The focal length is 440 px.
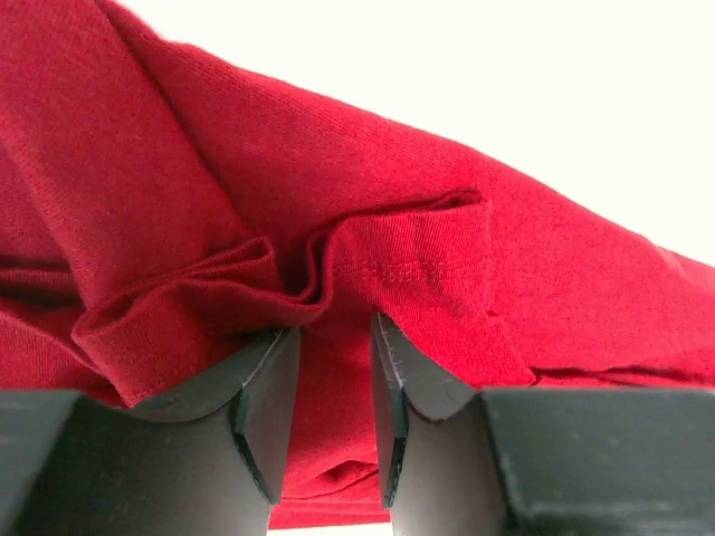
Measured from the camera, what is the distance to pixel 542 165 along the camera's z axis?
13.7 cm

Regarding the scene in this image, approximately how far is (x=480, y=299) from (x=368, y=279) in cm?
4.2

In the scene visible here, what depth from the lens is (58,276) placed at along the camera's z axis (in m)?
0.12

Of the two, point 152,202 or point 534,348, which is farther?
point 534,348

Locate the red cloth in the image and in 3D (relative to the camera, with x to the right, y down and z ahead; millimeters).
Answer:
[447, 201], at (30, -22, 136)

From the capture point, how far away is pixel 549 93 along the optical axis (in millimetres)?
122

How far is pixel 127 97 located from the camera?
0.349 feet

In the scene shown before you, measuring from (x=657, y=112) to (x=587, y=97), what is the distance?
2.6 centimetres

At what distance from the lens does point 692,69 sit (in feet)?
0.41

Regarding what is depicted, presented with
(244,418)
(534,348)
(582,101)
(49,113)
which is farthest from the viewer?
(534,348)

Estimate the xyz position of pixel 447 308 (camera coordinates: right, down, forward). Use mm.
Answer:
(34, 13, 152)

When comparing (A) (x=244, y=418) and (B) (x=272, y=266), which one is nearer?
(A) (x=244, y=418)

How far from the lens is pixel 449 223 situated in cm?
13.5

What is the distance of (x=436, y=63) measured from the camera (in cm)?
11.3

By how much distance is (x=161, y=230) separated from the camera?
0.12 meters

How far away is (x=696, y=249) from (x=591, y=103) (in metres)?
0.10

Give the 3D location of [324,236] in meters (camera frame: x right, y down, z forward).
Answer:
(-0.008, -0.011, 0.135)

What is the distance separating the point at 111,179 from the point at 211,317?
0.05 m
